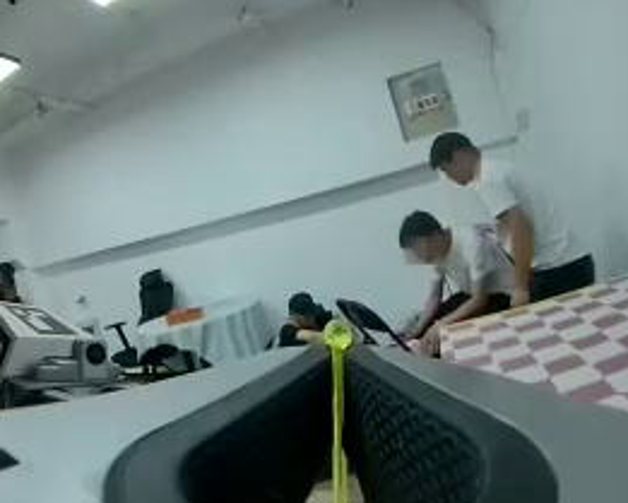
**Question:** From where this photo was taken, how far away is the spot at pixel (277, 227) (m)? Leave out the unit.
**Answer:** 3.253

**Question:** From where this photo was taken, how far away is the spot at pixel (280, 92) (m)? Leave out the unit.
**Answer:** 2.991

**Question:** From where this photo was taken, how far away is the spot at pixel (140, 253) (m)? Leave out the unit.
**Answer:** 3.708

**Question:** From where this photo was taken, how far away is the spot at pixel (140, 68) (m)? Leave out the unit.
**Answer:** 3.099

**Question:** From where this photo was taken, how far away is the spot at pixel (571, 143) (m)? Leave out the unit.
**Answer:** 1.752

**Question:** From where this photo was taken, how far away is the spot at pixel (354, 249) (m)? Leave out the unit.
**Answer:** 3.109

